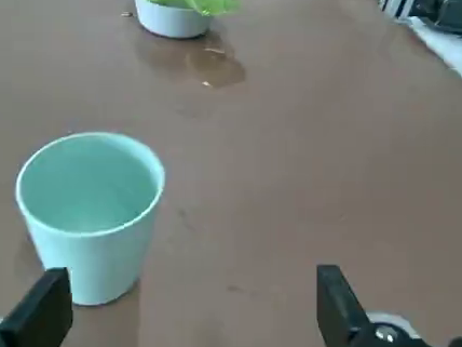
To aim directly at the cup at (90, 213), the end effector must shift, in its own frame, down.
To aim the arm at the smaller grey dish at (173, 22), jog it 5.3 cm left and 13.6 cm up.
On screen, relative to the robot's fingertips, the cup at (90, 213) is higher.
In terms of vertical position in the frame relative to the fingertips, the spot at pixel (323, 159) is further up.
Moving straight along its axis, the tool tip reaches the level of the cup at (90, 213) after 11.9 cm.
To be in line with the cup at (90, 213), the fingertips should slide 7.8 cm left.
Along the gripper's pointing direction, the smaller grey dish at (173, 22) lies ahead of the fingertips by 39.2 cm.
